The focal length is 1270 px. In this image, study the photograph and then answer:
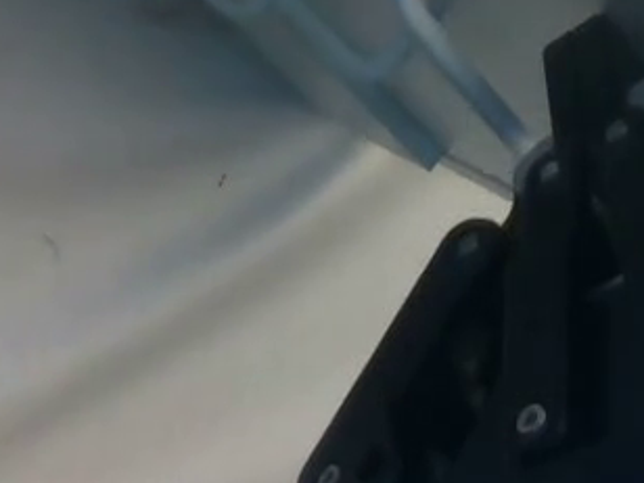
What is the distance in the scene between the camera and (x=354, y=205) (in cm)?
60.5

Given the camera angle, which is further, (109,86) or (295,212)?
(295,212)

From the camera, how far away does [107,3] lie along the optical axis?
513 mm

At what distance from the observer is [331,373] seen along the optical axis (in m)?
0.630

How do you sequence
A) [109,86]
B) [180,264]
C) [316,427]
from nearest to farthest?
[109,86] < [180,264] < [316,427]

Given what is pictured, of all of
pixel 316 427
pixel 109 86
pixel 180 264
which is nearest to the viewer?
pixel 109 86

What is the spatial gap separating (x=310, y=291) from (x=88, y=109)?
143 mm

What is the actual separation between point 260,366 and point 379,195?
0.100 meters

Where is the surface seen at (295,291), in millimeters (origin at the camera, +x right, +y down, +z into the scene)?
(-12, 24, 604)

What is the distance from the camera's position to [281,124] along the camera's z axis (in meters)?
0.570

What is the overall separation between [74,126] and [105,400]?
4.95 inches

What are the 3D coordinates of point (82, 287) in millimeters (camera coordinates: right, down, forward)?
(-100, 20, 549)

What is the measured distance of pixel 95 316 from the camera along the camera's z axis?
0.556 meters

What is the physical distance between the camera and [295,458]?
63.6 cm

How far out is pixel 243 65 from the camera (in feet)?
1.809

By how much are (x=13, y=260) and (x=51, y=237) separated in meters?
0.017

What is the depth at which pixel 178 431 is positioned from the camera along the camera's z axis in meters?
0.597

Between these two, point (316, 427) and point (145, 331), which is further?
point (316, 427)

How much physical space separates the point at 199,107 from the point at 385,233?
4.76 inches

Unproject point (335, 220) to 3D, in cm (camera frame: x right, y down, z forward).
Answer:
(0.6, -1.0, 60.2)

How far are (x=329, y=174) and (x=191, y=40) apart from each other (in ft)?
0.312

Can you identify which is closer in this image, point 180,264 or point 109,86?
point 109,86

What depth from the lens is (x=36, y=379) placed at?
1.813ft
